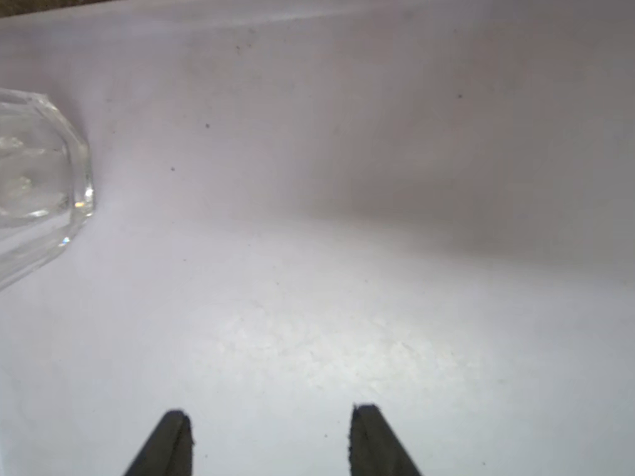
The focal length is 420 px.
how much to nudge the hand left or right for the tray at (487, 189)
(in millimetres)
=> 66 mm right
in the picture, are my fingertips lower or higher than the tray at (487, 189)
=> lower
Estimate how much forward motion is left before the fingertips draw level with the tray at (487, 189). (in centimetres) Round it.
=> 5 cm
